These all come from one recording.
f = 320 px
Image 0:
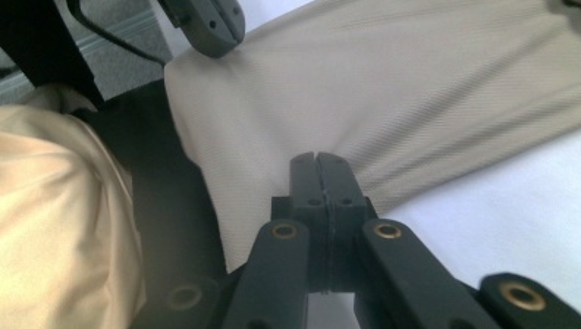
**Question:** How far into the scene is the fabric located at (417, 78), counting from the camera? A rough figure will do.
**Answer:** 14cm

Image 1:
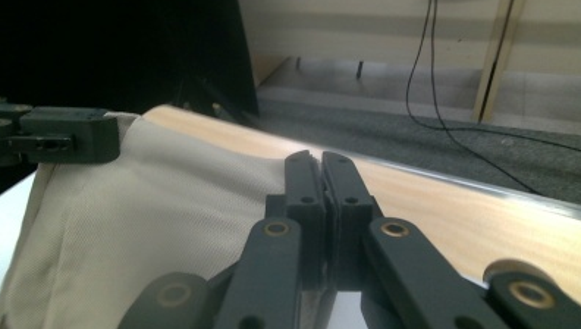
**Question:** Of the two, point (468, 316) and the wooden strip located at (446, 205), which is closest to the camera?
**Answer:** point (468, 316)

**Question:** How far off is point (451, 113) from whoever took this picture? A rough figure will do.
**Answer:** 140cm

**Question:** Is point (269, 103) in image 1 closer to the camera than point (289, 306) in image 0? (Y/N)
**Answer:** N

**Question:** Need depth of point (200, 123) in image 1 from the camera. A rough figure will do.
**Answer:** 48cm

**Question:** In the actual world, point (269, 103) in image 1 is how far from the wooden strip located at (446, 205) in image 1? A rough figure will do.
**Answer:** 151cm

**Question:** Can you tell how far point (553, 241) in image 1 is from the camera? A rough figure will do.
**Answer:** 26cm

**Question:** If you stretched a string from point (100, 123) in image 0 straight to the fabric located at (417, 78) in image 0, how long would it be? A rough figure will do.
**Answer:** 26cm

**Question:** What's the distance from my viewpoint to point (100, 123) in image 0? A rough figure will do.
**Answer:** 28cm

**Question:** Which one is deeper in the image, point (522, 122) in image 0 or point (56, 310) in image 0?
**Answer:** point (56, 310) in image 0

